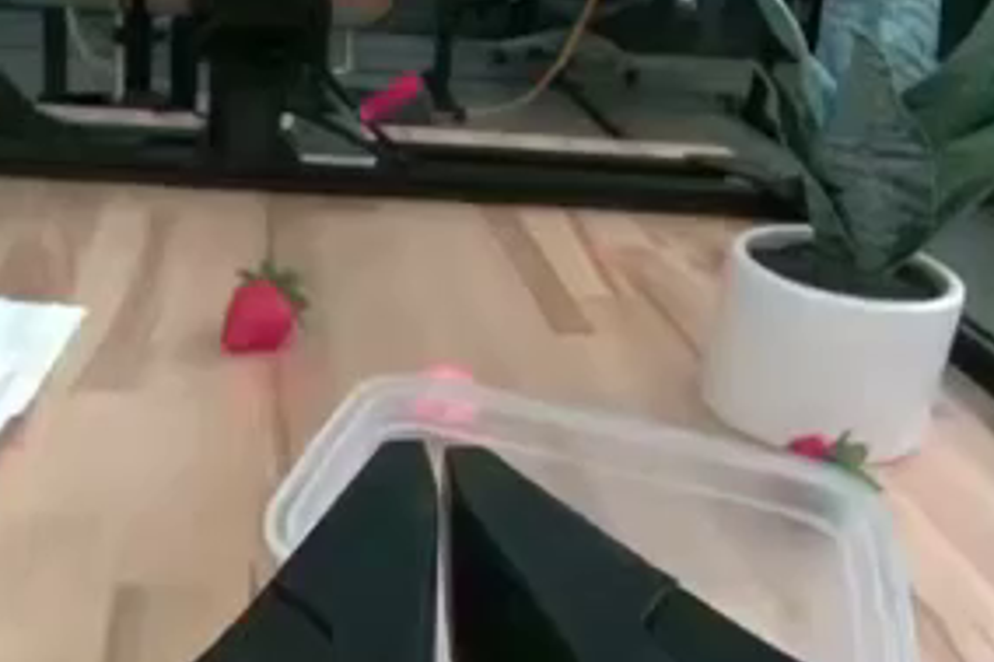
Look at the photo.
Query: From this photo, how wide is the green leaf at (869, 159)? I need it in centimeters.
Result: 4.3 centimeters.
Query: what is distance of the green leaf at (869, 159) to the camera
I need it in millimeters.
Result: 448 millimeters.
